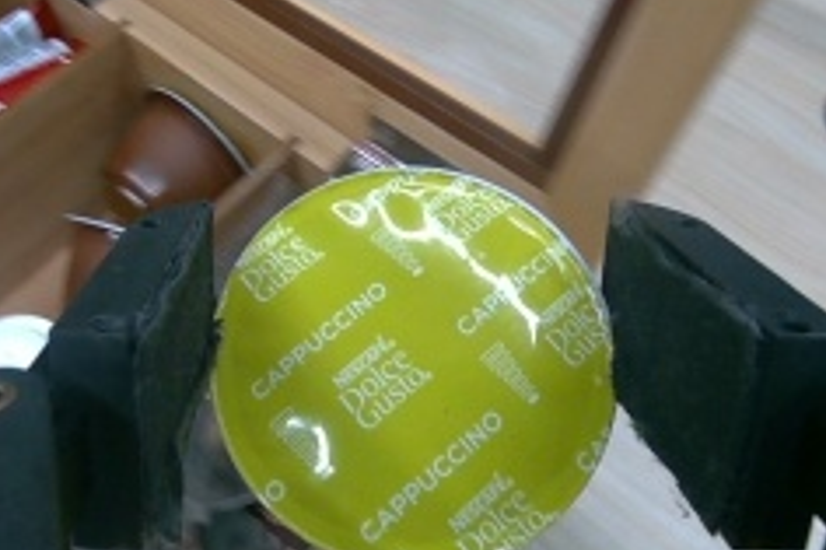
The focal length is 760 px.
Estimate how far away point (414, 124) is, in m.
0.186
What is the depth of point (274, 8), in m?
0.203
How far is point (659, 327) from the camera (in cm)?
8.2
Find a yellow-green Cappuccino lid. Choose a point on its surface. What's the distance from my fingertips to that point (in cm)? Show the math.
Where the fingertips would meet: pixel (401, 247), depth ≈ 11.2 cm
Yellow-green Cappuccino lid: pixel (418, 404), depth ≈ 8.2 cm
Forward = object depth − fingertip depth = 8.2 − 11.2 = -3.0 cm
Right of the fingertips ≈ -0.1 cm
Down from the fingertips ≈ 1.5 cm
Distance = √(forward² + right² + down²) = √((-3.0)² + (-0.1)² + 1.5²) = 3.4 cm
